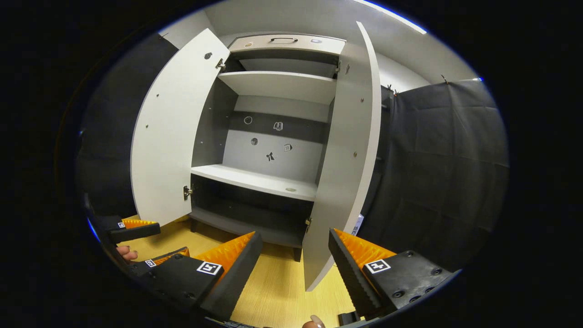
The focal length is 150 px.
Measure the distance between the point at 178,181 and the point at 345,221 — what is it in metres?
0.52

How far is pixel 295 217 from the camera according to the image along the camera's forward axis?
0.69m

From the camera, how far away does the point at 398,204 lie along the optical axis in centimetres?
82.1

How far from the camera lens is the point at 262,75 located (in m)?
0.44

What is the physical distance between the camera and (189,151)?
0.43m

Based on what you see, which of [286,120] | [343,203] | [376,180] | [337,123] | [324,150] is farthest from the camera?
[376,180]

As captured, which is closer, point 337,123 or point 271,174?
point 337,123

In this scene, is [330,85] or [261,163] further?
[261,163]

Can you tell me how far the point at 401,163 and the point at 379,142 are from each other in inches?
11.35

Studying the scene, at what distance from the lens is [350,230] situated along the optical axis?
18.6cm

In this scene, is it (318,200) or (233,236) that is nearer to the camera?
(318,200)

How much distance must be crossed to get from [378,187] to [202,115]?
1.33 meters

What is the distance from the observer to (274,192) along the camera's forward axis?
46.3 cm

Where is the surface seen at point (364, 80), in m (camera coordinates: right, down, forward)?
(0.124, -0.170, 0.187)

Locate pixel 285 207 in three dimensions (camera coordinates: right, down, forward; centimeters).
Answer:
(-3.4, 23.0, 70.5)

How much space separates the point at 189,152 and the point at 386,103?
1.50 meters

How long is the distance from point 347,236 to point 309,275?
0.26m

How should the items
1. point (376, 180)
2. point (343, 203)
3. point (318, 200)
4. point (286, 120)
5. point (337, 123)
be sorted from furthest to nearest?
point (376, 180) > point (286, 120) > point (318, 200) > point (337, 123) > point (343, 203)

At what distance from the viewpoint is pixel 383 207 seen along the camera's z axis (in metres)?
0.97

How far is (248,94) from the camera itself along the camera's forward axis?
63.9 cm

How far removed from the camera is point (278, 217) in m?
0.66

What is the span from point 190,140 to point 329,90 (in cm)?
56.3

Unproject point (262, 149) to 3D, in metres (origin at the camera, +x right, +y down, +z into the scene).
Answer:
(-0.143, -0.097, 0.682)
